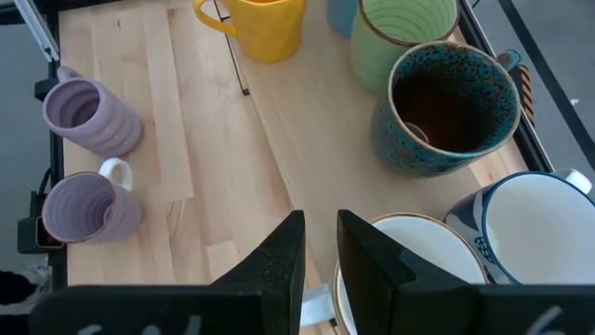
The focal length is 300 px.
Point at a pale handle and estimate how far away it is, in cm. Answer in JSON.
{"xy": [317, 307], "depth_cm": 18.8}
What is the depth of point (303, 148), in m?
0.33
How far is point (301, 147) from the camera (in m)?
0.33
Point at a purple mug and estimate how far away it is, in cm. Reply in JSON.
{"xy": [85, 105], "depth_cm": 43.4}
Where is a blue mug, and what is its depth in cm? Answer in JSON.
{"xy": [424, 147], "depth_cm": 21.5}
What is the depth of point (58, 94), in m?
0.40
